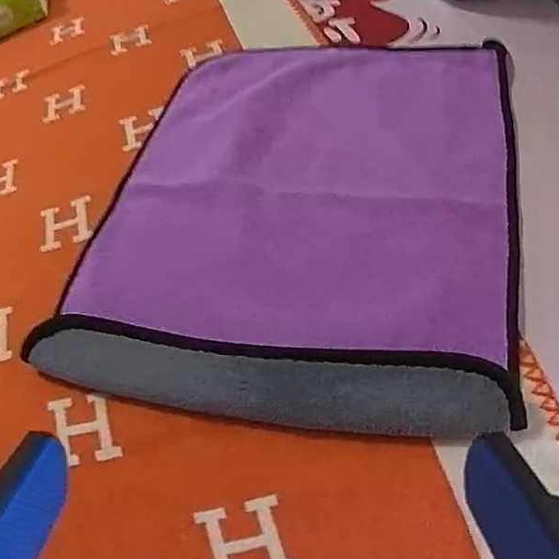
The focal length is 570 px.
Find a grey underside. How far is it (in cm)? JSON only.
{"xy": [369, 399], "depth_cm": 28.5}
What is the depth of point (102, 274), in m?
0.38
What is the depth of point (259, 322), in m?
0.34
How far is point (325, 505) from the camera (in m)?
0.27
